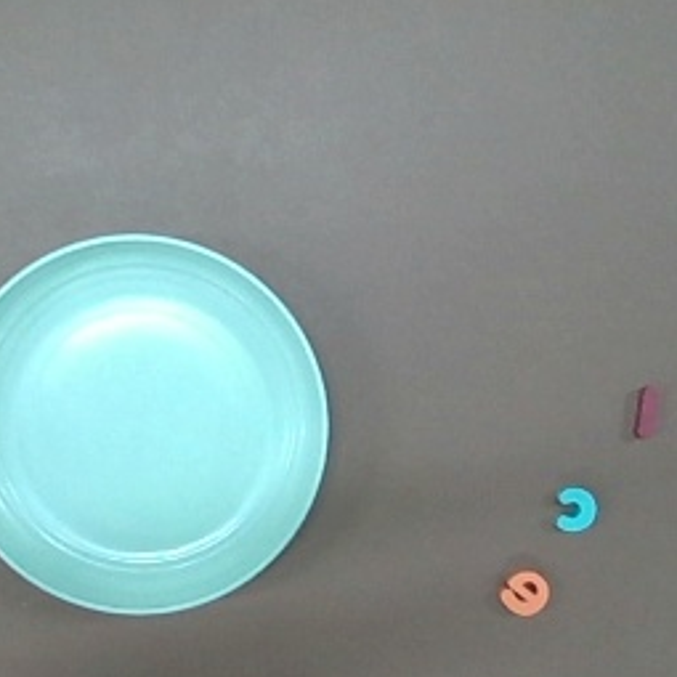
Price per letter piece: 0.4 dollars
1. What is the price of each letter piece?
Each letter piece costs 0.4 dollars.
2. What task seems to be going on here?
Possibly moving small letters to or from a plate.
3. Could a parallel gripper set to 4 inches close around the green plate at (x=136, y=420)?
No.
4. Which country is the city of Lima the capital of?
Peru.
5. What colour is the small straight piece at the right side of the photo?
It is a dark purple or maroon colour.
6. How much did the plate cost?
Can't tell from the photo.
